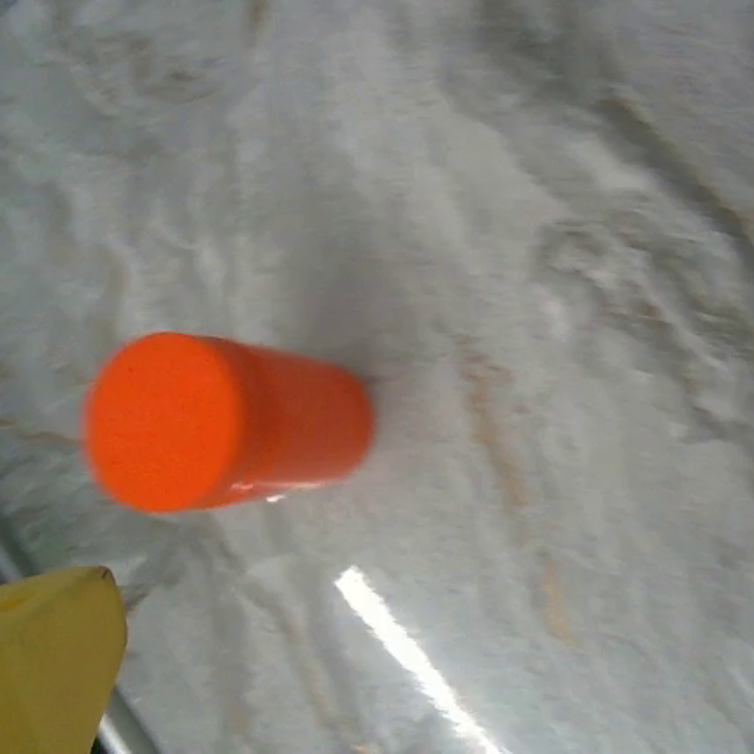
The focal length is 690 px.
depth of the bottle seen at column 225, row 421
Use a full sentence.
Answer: From where the picture was taken, the bottle seen at column 225, row 421 is about 18.5 centimetres away.
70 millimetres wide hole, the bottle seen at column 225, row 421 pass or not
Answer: Yes
